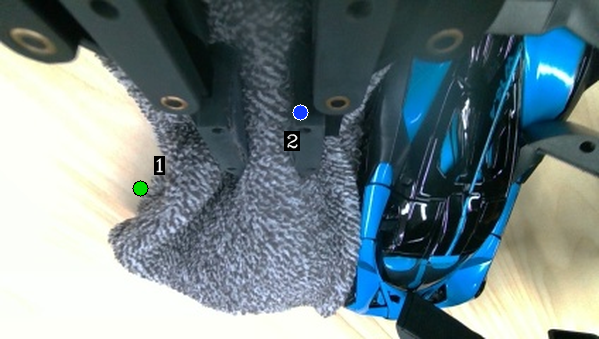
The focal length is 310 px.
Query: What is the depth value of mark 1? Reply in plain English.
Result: Estimated at 5.1 inches.
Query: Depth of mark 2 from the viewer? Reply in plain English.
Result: Approximately 2.6 inches.
